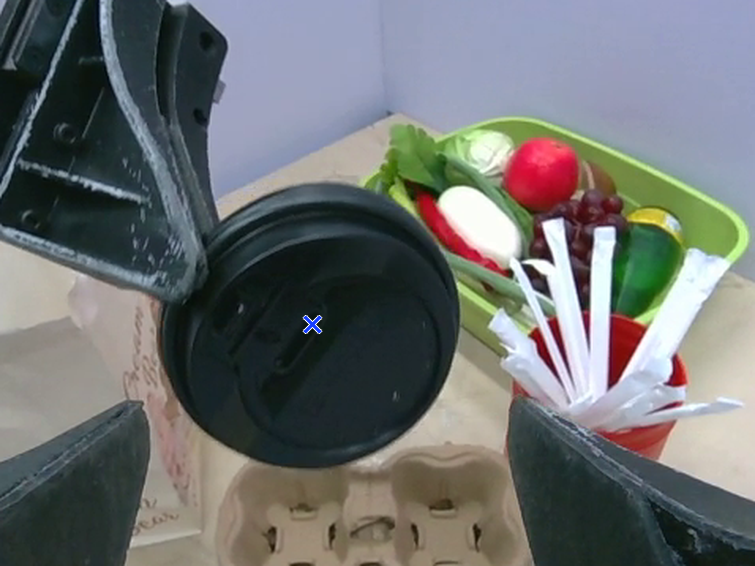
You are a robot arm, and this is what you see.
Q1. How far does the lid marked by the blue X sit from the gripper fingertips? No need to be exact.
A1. 3 cm from the fingertips.

